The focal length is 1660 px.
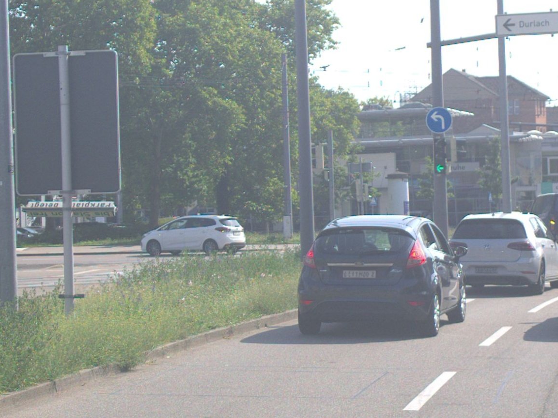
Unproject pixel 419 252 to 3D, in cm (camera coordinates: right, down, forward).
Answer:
(161, 50, 1909)

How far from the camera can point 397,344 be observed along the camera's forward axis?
1864cm

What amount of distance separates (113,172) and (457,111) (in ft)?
65.8

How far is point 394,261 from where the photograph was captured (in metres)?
19.1

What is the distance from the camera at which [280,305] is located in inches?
875

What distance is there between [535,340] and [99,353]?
650 centimetres

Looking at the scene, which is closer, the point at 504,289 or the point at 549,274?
the point at 549,274

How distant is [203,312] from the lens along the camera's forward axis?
19633 mm

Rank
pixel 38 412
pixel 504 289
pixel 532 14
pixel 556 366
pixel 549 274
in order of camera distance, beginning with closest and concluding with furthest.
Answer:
pixel 38 412 < pixel 556 366 < pixel 549 274 < pixel 504 289 < pixel 532 14

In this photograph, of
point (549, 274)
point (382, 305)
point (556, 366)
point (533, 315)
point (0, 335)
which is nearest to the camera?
point (0, 335)

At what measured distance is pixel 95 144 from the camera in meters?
18.9

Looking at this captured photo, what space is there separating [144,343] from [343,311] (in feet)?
13.6

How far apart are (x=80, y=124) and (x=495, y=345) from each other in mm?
5282

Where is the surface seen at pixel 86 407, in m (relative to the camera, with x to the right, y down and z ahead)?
(-1.49, 1.53, 12.80)

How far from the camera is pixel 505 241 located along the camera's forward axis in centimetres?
2871

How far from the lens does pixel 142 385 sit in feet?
47.1

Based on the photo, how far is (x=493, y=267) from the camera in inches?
1137

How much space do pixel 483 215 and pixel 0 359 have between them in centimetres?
1759

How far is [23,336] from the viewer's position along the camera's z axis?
13.5 m

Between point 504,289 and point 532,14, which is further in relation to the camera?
point 532,14

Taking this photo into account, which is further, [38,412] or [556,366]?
[556,366]

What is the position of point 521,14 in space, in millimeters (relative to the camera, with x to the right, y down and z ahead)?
(5462, -4358, 37581)

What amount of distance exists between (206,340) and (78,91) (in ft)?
10.4
